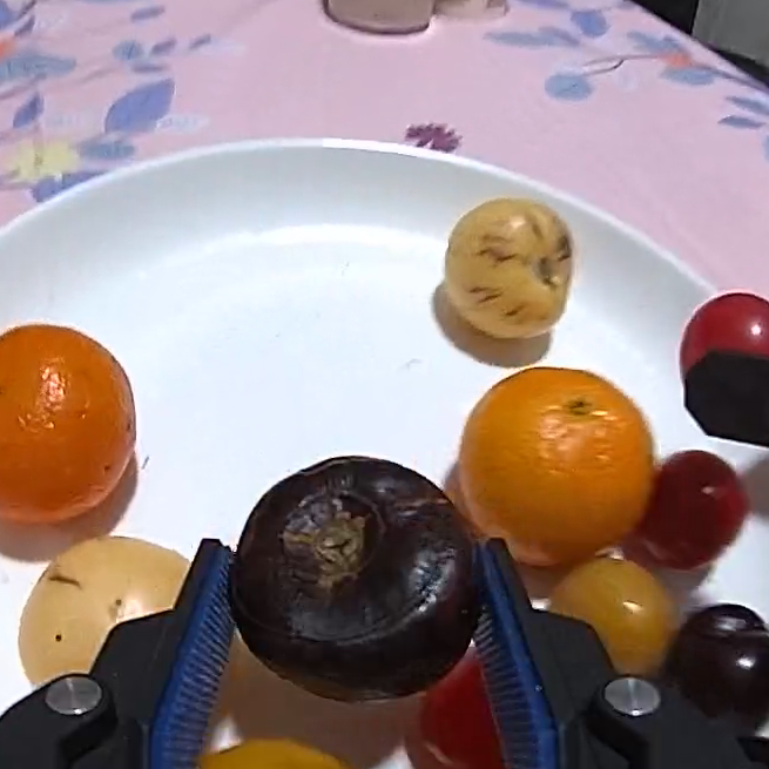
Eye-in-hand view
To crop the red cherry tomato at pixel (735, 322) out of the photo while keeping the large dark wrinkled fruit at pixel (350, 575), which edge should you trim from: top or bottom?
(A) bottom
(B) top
(B) top
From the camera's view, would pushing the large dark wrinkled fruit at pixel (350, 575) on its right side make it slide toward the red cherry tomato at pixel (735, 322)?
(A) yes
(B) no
(B) no
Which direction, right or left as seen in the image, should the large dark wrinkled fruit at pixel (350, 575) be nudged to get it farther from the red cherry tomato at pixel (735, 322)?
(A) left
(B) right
(A) left
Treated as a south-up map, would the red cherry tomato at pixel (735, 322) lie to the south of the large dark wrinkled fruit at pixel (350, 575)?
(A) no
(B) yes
(B) yes
